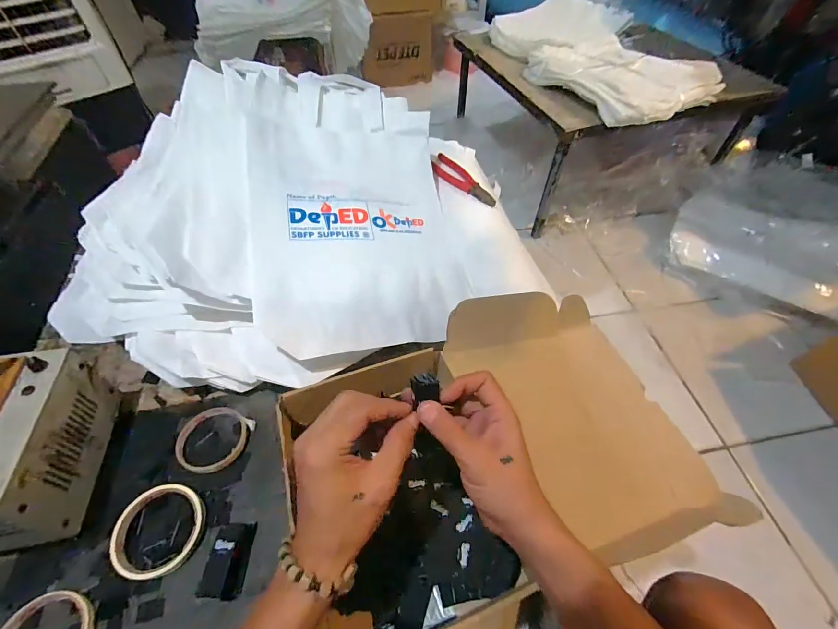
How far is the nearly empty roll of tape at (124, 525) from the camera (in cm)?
40.5
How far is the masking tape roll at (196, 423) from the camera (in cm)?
47.4
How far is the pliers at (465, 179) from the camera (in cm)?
75.2
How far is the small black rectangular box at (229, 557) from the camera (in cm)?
38.6
